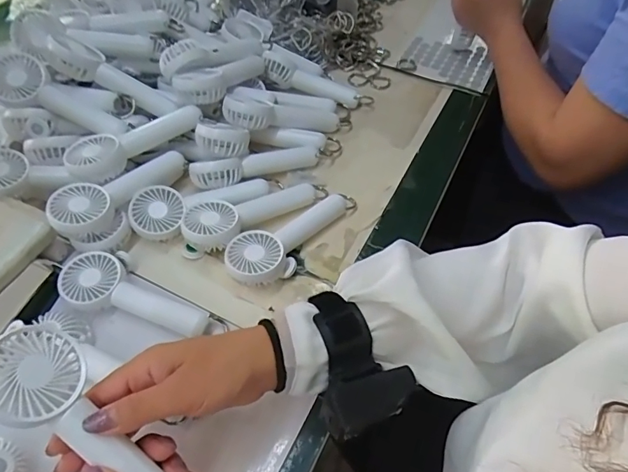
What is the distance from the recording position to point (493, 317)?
0.345 meters

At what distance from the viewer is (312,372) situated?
0.323m

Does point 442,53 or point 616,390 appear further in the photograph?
point 442,53

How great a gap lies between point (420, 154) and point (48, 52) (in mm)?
427

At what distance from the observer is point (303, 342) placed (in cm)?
31.9

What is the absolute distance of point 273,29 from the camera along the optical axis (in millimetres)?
658

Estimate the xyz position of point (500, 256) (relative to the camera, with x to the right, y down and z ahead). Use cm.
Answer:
(14.4, 1.5, 35.3)

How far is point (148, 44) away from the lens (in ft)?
1.765

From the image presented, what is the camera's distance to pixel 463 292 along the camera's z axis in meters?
0.339

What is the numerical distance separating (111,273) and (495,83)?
55.5cm

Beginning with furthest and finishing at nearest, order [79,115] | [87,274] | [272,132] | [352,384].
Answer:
[272,132] > [79,115] > [87,274] > [352,384]

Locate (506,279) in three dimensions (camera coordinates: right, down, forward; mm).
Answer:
(144, 32, 343)

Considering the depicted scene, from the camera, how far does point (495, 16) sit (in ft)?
2.004

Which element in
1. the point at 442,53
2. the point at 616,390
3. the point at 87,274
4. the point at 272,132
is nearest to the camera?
the point at 616,390

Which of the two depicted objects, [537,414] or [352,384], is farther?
[352,384]

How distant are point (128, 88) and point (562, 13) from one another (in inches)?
19.87

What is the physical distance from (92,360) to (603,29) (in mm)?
606

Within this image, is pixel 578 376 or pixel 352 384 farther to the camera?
pixel 352 384

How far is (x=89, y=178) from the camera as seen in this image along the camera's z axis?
1.518 feet

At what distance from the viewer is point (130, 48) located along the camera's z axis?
0.537 meters

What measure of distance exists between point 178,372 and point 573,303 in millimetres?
257

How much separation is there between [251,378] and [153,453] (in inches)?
3.10

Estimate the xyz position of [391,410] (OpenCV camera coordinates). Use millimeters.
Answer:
(56, 125, 329)
